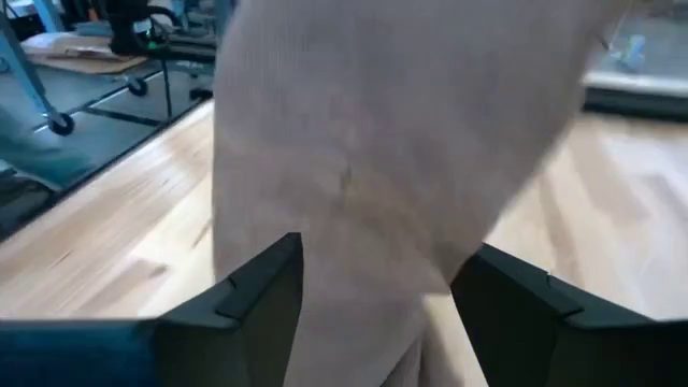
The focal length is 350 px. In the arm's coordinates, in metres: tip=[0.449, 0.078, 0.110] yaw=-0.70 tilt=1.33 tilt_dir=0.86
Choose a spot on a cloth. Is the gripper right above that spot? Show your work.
Cloth: pixel (398, 102)
Where the gripper would land: (376, 249)
Error right in the image ≈ 0.001 m
Error up in the image ≈ 0.000 m
Image right, in the arm's axes = (cos(yaw), sin(yaw)) = (cos(-0.70), sin(-0.70)) = (0.765, -0.644)
Image up, in the arm's axes = (-sin(yaw), cos(yaw)) = (0.644, 0.765)
Move = error right · image right + error up · image up = 0.001 · (0.765, -0.644) + 0.000 · (0.644, 0.765) = (0.001, -0.001) m
Goal = tip + move = (0.449, 0.078) + (0.001, -0.001) = (0.450, 0.077) m
Distance to move = √(0.001² + (-0.001)²) = 0.001 m
Lined up (within 0.02 m)? 0.001 < 0.02, so yes
